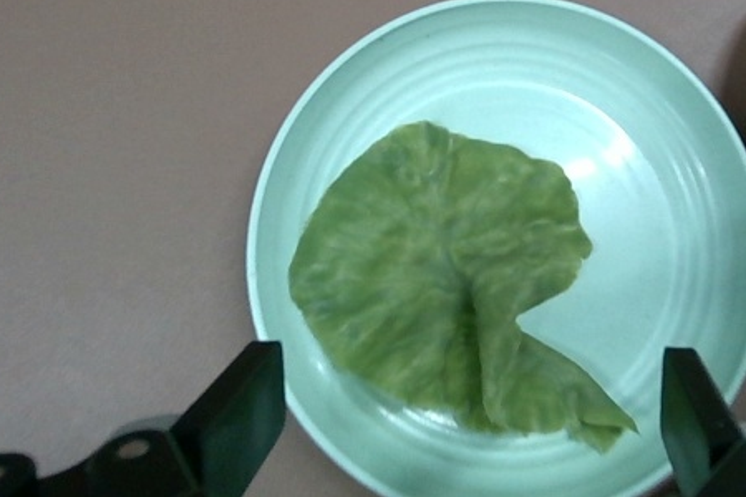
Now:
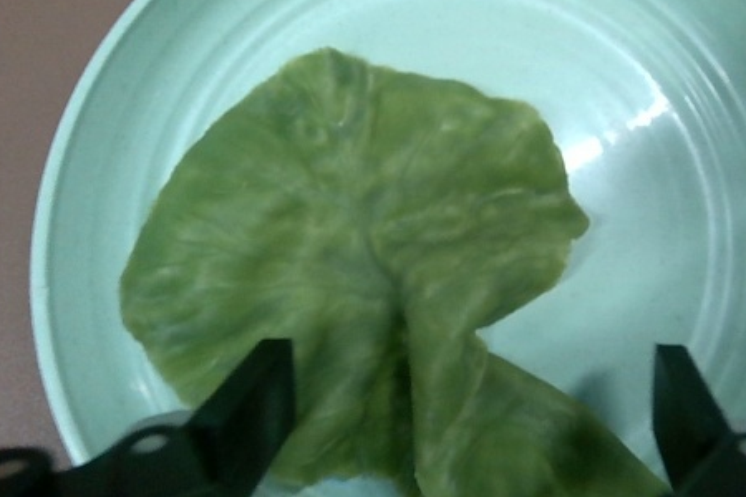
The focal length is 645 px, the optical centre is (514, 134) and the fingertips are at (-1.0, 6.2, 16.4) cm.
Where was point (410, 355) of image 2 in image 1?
[478, 329]
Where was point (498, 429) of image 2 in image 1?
[529, 379]
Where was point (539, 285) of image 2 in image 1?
[560, 288]
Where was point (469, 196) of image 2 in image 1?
[515, 225]
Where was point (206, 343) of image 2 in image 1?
[341, 314]
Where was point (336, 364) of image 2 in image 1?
[425, 333]
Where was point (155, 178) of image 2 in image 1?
[309, 203]
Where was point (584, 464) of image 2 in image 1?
[582, 401]
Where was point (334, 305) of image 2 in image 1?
[424, 295]
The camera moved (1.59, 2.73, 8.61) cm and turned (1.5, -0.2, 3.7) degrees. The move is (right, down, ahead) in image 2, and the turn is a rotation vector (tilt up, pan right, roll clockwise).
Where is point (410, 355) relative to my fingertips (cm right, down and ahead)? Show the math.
In image 1: (478, 329)
Lens distortion: small
Without the rotation = (478, 329) rotated by (-1.5, 0.2, -3.7) degrees = (493, 349)
Parallax in x = 493 - 410 = 83 px
Pixels from centre = 493 - 514 = -21 px
Depth = (focal length × move right - pixels from centre × move ahead) / parallax = (645 × 1.59 - (-21) × 8.61) / 83 = (1025.55 - (-180.81)) / 83 = 1206.36 / 83 = 14.5 cm
Right of the camera = (x - centre x) × depth / focal length = (410 - 514) × 14.5 / 645 = -2.3 cm
Down from the camera = (y - centre y) × depth / focal length = (355 - 134) × 14.5 / 645 = 5.0 cm
From the fingertips = (right, down, depth) - fingertips = (-2.3, 5.0, 14.5) - (-1.0, 6.2, 16.4) = (-1.3, -1.2, -1.9) cm
Is that point where the fingertips would close? maybe
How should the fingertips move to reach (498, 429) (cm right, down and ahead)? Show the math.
In image 1: (529, 379)
Lens distortion: small
Without the rotation = (529, 379) rotated by (-1.5, 0.2, -3.7) degrees = (548, 397)
Parallax in x = 548 - 498 = 50 px
Pixels from centre = 548 - 514 = 34 px
Depth = (focal length × move right - pixels from centre × move ahead) / parallax = (645 × 1.59 - 34 × 8.61) / 50 = (1025.55 - 292.74) / 50 = 732.81 / 50 = 14.7 cm
Right of the camera = (x - centre x) × depth / focal length = (498 - 514) × 14.7 / 645 = -0.4 cm
Down from the camera = (y - centre y) × depth / focal length = (429 - 134) × 14.7 / 645 = 6.7 cm
From the fingertips = (right, down, depth) - fingertips = (-0.4, 6.7, 14.7) - (-1.0, 6.2, 16.4) = (0.6, 0.5, -1.7) cm
Is that point where the fingertips would close? yes
